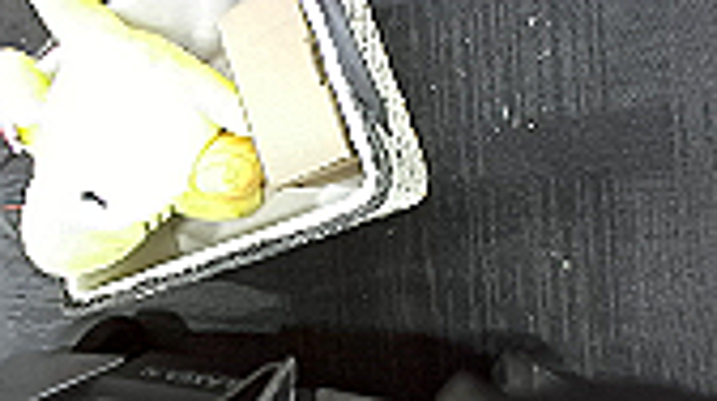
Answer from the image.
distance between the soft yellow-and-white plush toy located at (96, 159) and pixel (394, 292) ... 34.8 centimetres
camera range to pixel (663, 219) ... 35.7 centimetres
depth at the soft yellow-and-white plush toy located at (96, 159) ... 35.1 centimetres
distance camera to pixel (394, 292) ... 45.7 centimetres
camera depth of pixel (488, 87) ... 40.6 centimetres
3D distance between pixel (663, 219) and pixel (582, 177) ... 8.1 centimetres
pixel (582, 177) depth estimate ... 37.9 centimetres
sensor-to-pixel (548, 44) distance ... 38.3 centimetres
